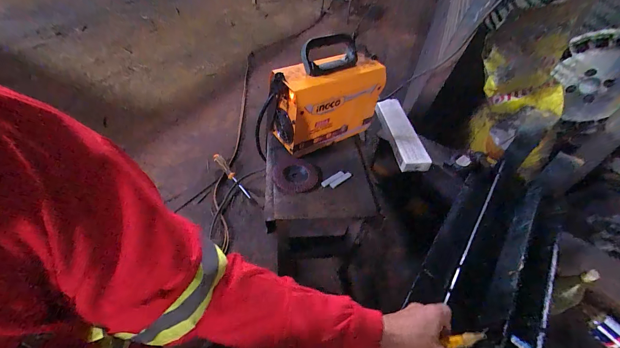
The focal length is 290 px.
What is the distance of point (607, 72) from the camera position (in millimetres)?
978

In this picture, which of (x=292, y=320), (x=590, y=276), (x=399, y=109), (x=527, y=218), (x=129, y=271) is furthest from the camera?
(x=399, y=109)

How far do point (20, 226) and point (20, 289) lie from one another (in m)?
0.037

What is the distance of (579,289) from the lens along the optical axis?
0.686 m

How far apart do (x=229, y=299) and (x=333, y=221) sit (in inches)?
16.09

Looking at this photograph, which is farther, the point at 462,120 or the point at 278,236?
the point at 462,120

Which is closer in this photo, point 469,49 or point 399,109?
point 469,49

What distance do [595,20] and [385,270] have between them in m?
1.037

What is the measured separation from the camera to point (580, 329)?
2.405ft

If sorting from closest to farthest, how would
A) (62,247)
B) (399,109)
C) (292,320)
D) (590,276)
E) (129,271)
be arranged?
(62,247)
(129,271)
(292,320)
(590,276)
(399,109)

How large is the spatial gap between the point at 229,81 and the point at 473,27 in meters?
0.995

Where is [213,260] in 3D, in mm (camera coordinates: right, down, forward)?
(-103, 92, 305)

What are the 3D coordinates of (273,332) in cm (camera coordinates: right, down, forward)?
(-3.9, 17.1, 30.8)

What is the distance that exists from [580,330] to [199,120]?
137.3 cm

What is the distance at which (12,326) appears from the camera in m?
0.158

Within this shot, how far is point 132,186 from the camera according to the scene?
201 mm

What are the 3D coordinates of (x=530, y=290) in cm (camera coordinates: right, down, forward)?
(44.0, 23.3, 57.2)

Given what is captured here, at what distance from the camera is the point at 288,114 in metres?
0.616

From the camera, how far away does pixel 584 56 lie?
3.217 ft

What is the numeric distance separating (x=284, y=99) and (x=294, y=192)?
0.199m

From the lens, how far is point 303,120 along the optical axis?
61.0 centimetres

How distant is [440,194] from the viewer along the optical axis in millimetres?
839

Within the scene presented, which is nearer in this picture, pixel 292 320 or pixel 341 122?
pixel 292 320
